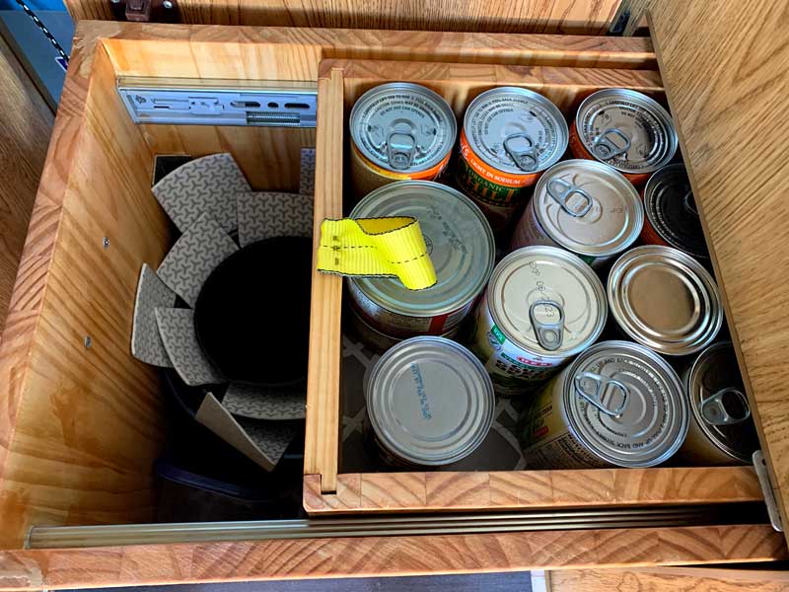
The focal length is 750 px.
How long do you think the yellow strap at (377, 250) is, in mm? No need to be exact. 69 mm
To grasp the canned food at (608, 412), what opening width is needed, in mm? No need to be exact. 74 mm
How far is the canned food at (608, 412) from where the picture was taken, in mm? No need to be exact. 448 mm
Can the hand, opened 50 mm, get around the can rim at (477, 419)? nope
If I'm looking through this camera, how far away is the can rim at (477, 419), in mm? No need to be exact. 462 mm
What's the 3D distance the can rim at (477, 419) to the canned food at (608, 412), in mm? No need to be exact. 78 mm
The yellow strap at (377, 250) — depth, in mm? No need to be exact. 460 mm
